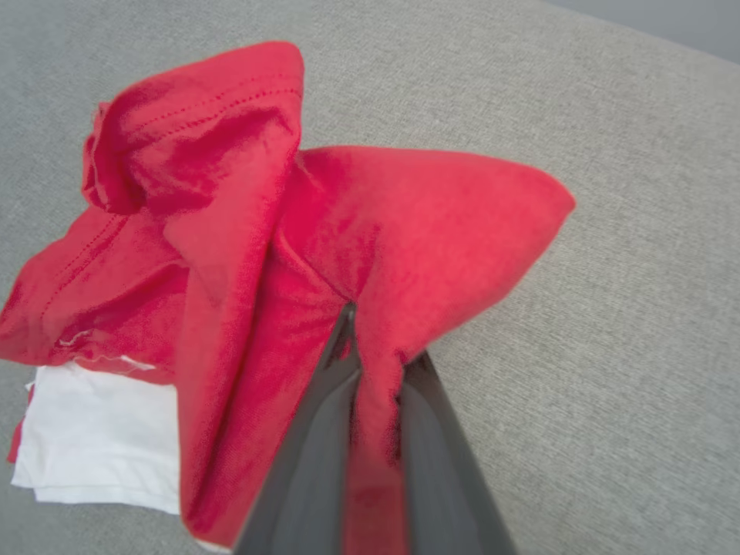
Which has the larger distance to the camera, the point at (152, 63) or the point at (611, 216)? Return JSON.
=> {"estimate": "point at (152, 63)"}
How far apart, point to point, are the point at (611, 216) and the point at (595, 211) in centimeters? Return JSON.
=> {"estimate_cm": 0.8}
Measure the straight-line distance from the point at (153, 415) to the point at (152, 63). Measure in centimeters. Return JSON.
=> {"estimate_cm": 23.8}
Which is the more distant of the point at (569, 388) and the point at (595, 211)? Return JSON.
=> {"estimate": "point at (595, 211)"}
